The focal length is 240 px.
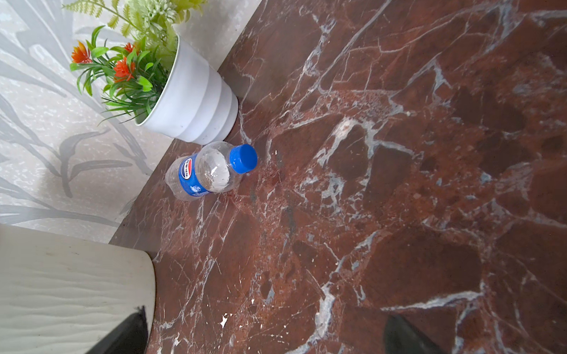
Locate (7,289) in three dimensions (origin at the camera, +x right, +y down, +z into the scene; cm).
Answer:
(-31.9, 12.1, 24.2)

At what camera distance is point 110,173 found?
1.788 feet

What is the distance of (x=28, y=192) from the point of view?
48.9 cm

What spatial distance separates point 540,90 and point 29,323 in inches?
19.85

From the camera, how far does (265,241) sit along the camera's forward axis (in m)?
0.261

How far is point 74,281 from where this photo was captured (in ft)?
0.975

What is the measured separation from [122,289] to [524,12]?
1.673ft

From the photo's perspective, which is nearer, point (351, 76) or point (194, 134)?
point (351, 76)

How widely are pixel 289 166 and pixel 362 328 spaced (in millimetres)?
158

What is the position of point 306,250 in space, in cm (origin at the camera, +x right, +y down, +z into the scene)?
(2.1, 6.5, 22.6)

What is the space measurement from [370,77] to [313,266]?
0.174m

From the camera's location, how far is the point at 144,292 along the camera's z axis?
1.195ft

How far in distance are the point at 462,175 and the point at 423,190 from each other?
2.4 cm

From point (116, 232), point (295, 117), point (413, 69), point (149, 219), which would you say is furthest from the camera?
point (116, 232)

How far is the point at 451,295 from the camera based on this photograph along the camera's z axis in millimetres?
154

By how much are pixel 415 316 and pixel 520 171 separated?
0.336 feet

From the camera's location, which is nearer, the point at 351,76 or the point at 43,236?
the point at 351,76

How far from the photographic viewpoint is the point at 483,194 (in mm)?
160

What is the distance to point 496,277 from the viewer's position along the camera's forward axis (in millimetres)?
145

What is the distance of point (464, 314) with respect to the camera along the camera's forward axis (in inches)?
5.80

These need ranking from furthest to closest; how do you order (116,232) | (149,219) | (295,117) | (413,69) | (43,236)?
1. (116,232)
2. (149,219)
3. (43,236)
4. (295,117)
5. (413,69)

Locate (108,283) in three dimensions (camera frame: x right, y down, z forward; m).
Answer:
(-0.263, 0.150, 0.331)
